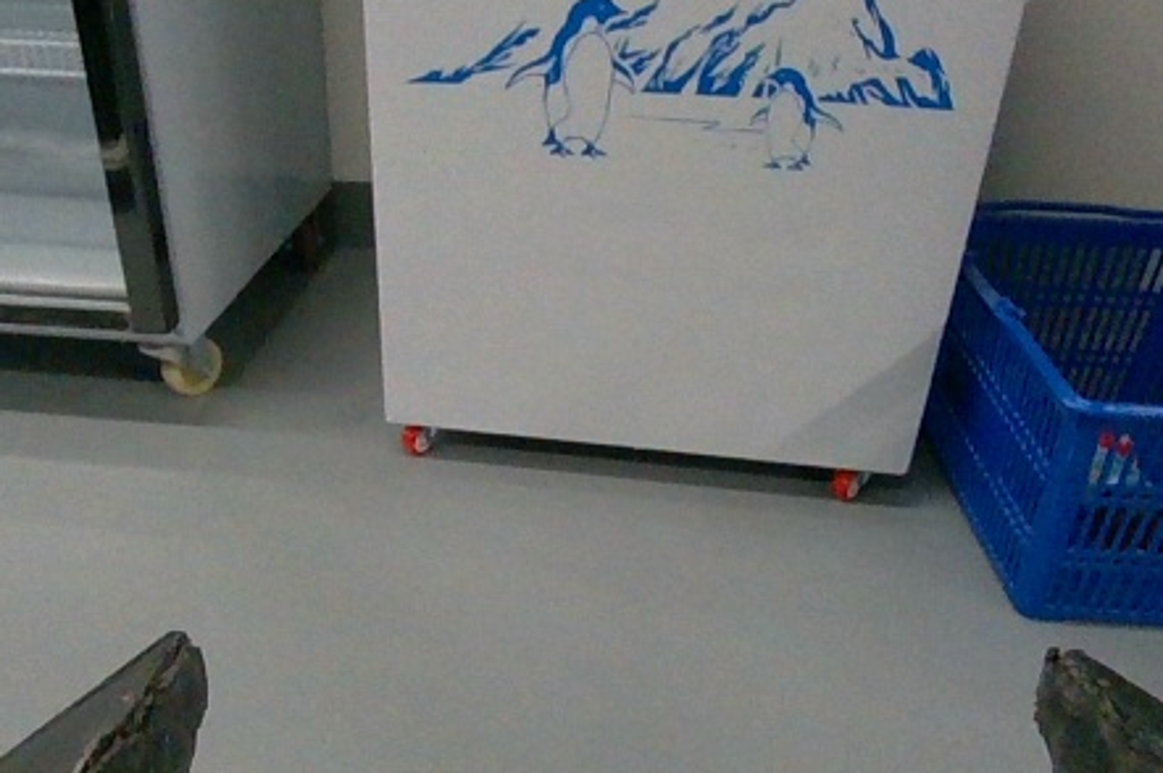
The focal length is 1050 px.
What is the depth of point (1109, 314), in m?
1.113
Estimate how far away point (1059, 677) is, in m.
0.101
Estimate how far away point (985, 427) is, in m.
0.941
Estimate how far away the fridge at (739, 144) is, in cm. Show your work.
Real size ~ 50.3 cm
Edges: (372, 144), (988, 144)
Size in pixels = 988 - 372 = 616 px
Distance = focal length * real size / size in pixels = 1050 * 50.3 / 616 = 85.7 cm
